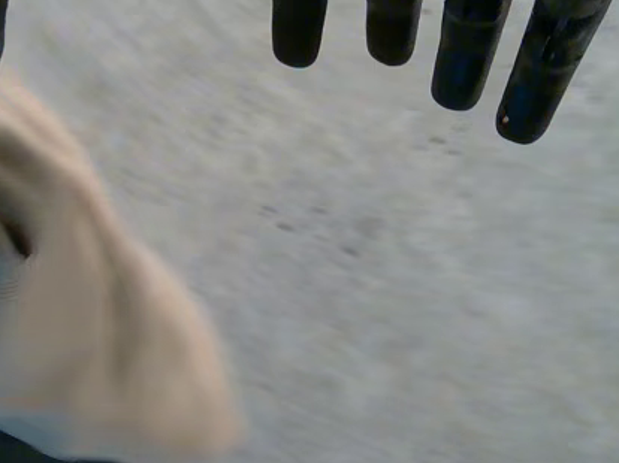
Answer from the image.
**Question:** what is distance of point (281, 168) to the camera
[1] 18.3 centimeters
[2] 61.9 centimeters
[3] 33.6 centimeters
**Answer:** [2] 61.9 centimeters

**Question:** Point (210, 242) is how far from the camera?
[1] 61.8 centimeters
[2] 31.1 centimeters
[3] 122.6 centimeters
**Answer:** [1] 61.8 centimeters

**Question:** Where along the depth axis is point (87, 67), counting from the camera?
[1] 63.5 centimeters
[2] 133.3 centimeters
**Answer:** [1] 63.5 centimeters

**Question:** Could you work out the distance between point (239, 51) and point (299, 345)?
[1] 21.5 centimeters
[2] 31.4 centimeters
**Answer:** [2] 31.4 centimeters

